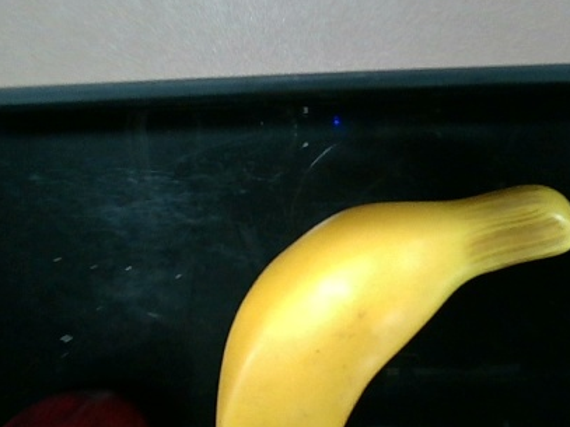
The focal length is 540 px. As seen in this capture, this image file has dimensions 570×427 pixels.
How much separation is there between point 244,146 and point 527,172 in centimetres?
11.7

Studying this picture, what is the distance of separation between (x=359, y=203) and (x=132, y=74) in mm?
107

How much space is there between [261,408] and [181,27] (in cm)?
15.5

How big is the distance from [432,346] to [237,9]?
16.6 cm

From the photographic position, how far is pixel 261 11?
8.53 inches

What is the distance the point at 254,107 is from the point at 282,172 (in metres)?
0.029

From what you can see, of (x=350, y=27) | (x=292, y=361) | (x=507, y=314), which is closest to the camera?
(x=292, y=361)

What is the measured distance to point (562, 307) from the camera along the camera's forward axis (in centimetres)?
23.2

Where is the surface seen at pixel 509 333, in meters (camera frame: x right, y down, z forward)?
(0.102, 0.055, 0.238)

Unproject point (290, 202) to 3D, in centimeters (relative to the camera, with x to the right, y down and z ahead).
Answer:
(0.3, -0.4, 23.2)

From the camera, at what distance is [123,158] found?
0.236 meters

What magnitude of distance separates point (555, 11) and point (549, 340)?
0.139 metres

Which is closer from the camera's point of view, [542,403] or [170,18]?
[170,18]

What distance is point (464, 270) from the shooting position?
0.131 meters

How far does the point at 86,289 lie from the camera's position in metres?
0.254

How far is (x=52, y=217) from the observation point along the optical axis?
0.247 meters

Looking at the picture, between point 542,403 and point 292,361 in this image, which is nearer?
point 292,361

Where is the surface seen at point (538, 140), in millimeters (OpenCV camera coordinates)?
(102, -29, 216)

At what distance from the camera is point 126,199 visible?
24.1 centimetres

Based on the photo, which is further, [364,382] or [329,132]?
[329,132]

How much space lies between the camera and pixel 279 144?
0.227 metres

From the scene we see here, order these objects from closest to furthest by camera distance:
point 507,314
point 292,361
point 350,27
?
point 292,361
point 350,27
point 507,314

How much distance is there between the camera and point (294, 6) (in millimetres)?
215
